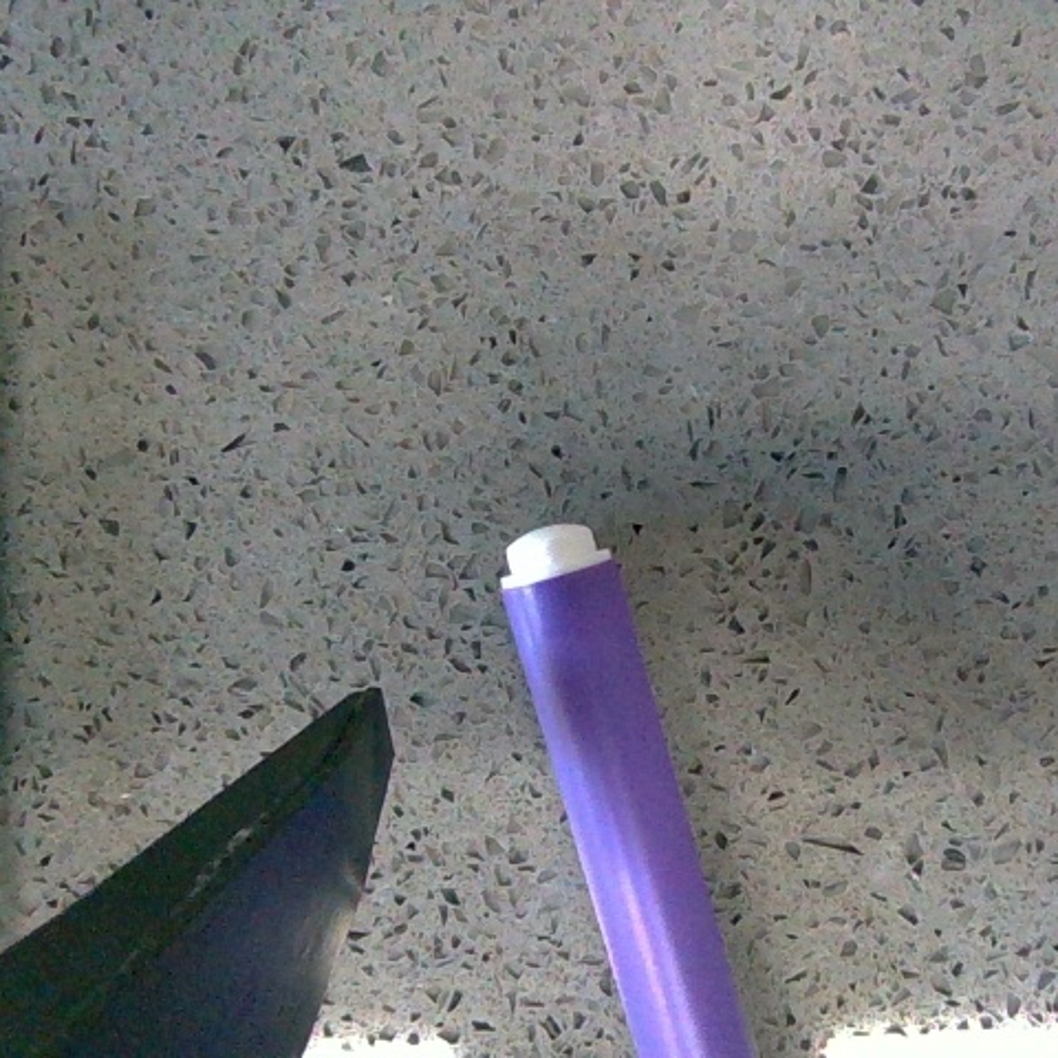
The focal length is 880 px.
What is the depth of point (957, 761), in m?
0.13
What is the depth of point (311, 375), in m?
0.13
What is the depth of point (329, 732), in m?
0.09
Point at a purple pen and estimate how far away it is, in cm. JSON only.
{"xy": [565, 605], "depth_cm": 11.4}
